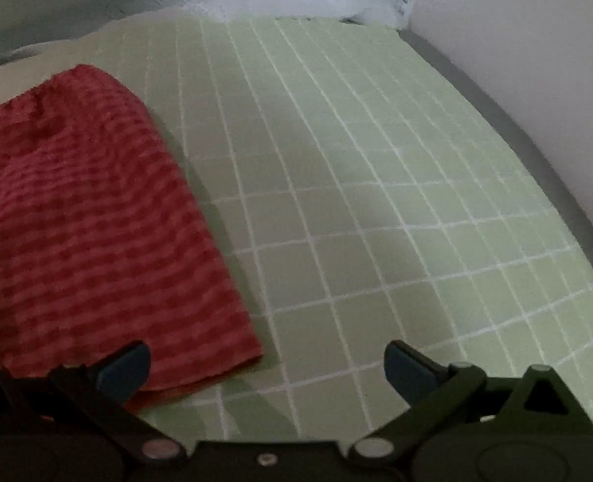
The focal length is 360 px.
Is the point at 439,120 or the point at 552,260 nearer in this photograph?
the point at 552,260

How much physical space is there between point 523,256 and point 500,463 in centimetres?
25.6

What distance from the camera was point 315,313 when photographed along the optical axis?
20.2cm

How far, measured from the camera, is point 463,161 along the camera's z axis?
0.309 metres

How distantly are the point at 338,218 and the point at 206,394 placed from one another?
14.2 cm

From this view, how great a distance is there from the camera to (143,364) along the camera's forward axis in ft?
0.351

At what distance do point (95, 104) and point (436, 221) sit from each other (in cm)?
29.8

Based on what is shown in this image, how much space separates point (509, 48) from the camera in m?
0.371

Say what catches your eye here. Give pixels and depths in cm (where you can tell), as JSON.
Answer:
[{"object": "white wall", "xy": [556, 35]}, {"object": "mat", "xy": [410, 208], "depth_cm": 26.2}]

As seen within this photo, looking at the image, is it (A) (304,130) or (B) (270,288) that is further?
(A) (304,130)

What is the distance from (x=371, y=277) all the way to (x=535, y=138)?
332 millimetres

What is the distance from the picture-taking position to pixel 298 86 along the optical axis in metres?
0.348

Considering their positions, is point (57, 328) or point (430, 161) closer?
point (57, 328)

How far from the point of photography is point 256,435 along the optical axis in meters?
0.158

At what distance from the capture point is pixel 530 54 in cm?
34.4

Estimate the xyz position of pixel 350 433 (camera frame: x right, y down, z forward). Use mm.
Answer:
(29, 97, 164)

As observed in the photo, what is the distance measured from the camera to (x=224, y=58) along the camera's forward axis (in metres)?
0.374

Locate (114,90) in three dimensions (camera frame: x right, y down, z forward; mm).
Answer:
(-158, -136, 271)
